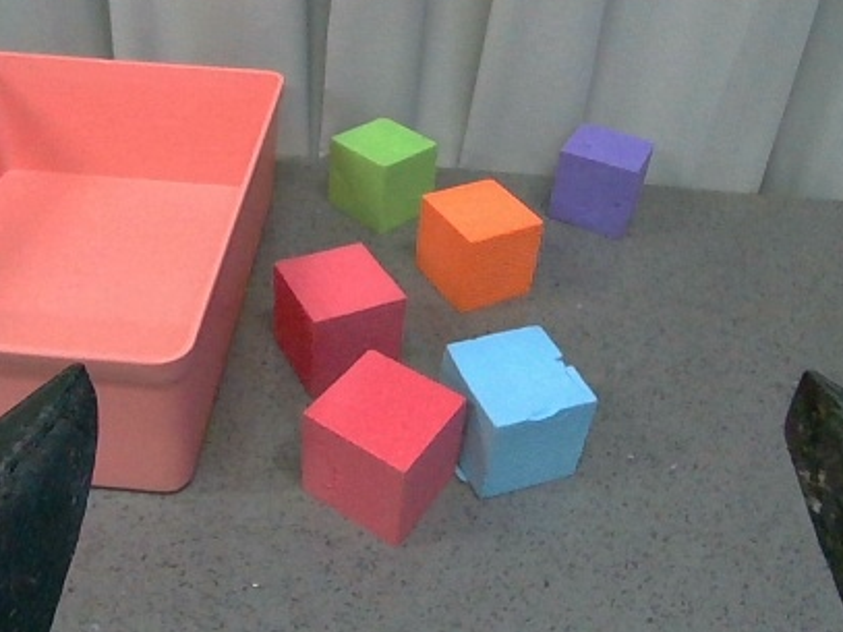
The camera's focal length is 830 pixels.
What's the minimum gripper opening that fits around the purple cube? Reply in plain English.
About 6.4 centimeters across.
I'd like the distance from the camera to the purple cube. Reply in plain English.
That's 62.8 centimeters.
